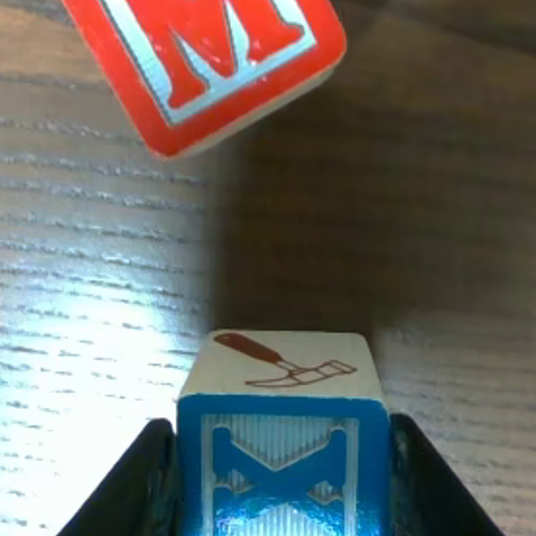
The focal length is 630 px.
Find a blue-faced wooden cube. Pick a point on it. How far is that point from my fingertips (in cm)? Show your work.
Where the fingertips would meet: pixel (269, 473), depth ≈ 9.5 cm
Blue-faced wooden cube: pixel (283, 416), depth ≈ 8.5 cm
Forward = object depth - fingertip depth = 8.5 - 9.5 = -1.0 cm
Right of the fingertips ≈ 0.2 cm
Down from the fingertips ≈ -1.1 cm
Total distance = sqrt(forward^2 + right^2 + down^2) = sqrt((-1.0)^2 + 0.2^2 + (-1.1)^2) = 1.5 cm
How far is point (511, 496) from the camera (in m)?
0.123
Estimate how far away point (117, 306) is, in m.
0.119
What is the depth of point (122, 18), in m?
0.081
